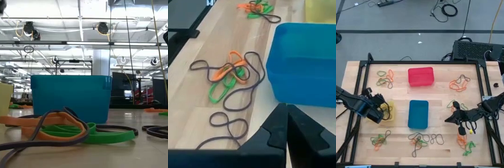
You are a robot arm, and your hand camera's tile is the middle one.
Between the spot at pixel <316, 104> and the spot at pixel <168, 109>, which is further from where the shot was taken? Reply in plain English. -> The spot at pixel <168, 109>, I'd say.
Compute the depth of the spot at pixel <225, 98> in camera coordinates. Reply in plain English. -> I'd say 12 in.
I need to know which is nearer the camera, the spot at pixel <319, 104> or the spot at pixel <250, 11>. Reply in plain English. -> I'd say the spot at pixel <319, 104>.
